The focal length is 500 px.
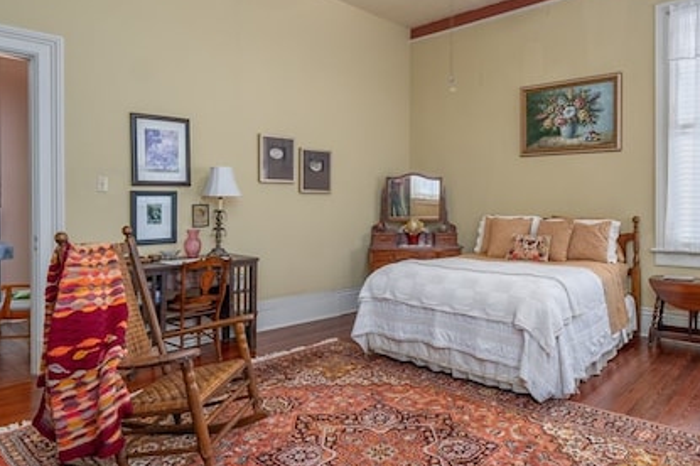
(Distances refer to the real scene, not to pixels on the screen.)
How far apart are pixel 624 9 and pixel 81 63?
4.50 m

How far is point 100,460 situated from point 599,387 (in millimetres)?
2795

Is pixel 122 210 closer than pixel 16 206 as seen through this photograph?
Yes

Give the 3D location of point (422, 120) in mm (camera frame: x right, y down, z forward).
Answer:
(913, -1389, 5965)

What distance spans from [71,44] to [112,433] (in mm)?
2741

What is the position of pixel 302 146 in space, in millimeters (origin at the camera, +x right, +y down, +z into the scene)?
(-451, -885, 5028)

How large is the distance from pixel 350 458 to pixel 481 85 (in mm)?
4282

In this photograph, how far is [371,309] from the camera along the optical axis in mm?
3770

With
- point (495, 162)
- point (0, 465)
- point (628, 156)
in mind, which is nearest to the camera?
point (0, 465)

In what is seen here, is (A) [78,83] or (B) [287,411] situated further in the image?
(A) [78,83]

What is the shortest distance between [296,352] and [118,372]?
73.6 inches

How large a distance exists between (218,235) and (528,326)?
272cm

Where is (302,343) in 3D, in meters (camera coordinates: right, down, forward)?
(-0.37, 0.91, 4.27)

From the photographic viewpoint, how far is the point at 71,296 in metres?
2.17

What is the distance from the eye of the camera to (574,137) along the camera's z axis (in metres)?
4.60

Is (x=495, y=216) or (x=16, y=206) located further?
(x=16, y=206)

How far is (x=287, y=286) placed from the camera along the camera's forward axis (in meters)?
4.96

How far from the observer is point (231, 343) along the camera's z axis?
169 inches

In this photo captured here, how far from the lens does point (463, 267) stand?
3.71 m

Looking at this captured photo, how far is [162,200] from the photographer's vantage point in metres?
4.13

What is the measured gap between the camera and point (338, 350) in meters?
4.04

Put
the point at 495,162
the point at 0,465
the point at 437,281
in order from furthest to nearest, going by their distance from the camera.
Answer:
the point at 495,162
the point at 437,281
the point at 0,465

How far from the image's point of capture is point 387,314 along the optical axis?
12.1 ft
